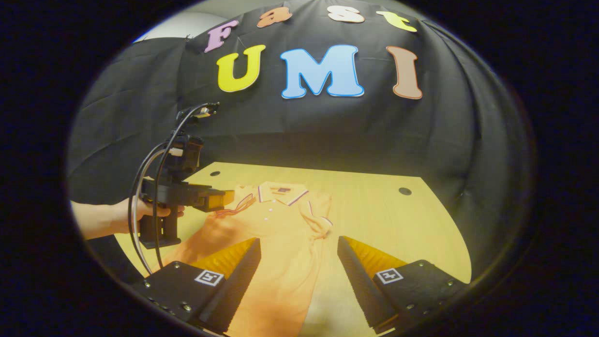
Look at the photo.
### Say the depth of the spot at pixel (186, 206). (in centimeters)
42.9 cm.

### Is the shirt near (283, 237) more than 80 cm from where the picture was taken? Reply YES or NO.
NO.

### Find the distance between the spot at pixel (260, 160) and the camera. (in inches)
29.7 in.

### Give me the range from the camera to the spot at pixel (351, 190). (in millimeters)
518 mm.

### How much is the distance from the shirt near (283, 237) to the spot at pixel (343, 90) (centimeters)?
61.3 cm.

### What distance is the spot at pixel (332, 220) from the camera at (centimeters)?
38.8 cm.

